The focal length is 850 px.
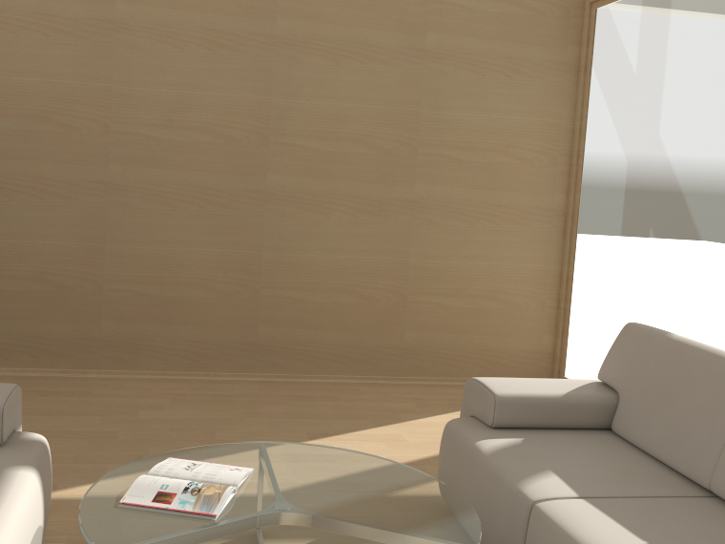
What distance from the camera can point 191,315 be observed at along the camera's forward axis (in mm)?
5451

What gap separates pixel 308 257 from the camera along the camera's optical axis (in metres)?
5.57

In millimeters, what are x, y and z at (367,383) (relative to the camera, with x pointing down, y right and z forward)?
(747, 33, 5737)

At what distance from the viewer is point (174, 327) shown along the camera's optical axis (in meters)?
5.44

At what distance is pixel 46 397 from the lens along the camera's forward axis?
481 cm

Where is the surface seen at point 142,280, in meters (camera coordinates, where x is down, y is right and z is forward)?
(0.05, -1.41, 5.35)

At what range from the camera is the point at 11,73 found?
5.02 metres

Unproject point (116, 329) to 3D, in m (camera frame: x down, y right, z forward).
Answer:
(0.37, -1.57, 5.36)

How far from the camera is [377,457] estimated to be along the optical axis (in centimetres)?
310

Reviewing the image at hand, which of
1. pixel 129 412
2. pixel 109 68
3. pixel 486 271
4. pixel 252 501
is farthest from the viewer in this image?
pixel 486 271

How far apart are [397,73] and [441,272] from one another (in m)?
1.36

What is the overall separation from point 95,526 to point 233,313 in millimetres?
3208

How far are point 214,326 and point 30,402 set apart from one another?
1259mm

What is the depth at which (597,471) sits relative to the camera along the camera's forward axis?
2971 millimetres

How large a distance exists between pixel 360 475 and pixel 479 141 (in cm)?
334

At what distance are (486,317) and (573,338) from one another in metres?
0.60

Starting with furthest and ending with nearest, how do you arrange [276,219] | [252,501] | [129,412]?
[276,219] > [129,412] > [252,501]

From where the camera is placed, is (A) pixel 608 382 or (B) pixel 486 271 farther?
(B) pixel 486 271

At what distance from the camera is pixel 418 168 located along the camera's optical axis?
18.6ft

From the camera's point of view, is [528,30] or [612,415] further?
[528,30]

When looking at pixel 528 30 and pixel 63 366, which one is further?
pixel 528 30

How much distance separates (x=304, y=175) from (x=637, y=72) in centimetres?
214

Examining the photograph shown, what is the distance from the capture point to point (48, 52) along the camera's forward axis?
16.6ft
